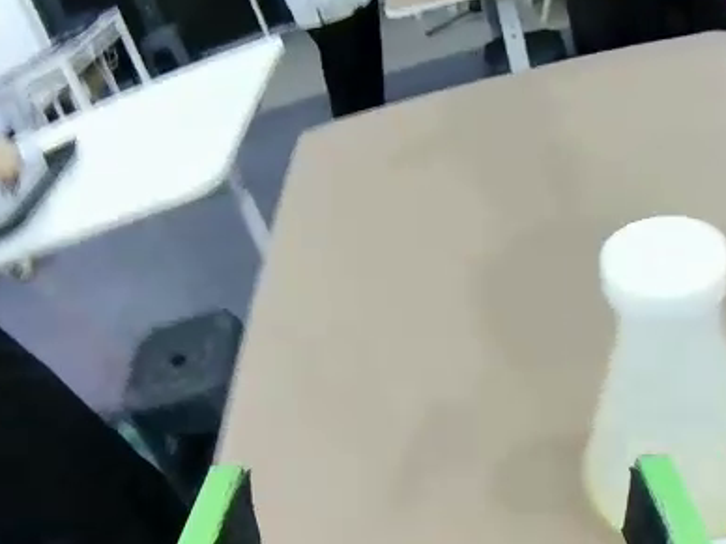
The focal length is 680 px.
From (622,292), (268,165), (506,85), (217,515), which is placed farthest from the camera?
(268,165)

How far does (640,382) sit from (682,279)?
0.178ft

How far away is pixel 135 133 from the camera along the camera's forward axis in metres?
1.177

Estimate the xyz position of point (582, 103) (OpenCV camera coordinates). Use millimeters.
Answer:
(240, -189, 709)

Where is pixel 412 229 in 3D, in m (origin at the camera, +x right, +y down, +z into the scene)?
(0.046, -0.040, 0.632)

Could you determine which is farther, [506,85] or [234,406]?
[506,85]

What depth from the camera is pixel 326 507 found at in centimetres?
42.4

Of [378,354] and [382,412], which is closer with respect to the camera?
[382,412]

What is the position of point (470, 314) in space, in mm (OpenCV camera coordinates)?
(82, 33, 516)

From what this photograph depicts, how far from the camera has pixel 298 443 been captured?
1.566 ft

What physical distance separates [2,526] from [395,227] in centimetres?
73.0

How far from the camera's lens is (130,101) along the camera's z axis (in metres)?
1.363

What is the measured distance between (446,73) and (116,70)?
7.325 ft

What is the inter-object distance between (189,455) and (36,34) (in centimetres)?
419.7

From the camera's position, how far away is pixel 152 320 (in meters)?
2.505

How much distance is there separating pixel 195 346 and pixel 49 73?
2684 millimetres

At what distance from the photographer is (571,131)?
0.669 meters

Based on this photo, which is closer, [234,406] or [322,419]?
[322,419]

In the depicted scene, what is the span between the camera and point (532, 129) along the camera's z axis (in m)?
0.702

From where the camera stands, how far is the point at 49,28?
446.2 centimetres

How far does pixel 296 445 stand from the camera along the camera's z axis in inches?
18.75

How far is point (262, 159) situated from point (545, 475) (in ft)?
9.478

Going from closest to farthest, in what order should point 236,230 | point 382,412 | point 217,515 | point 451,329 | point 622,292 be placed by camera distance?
1. point 217,515
2. point 622,292
3. point 382,412
4. point 451,329
5. point 236,230
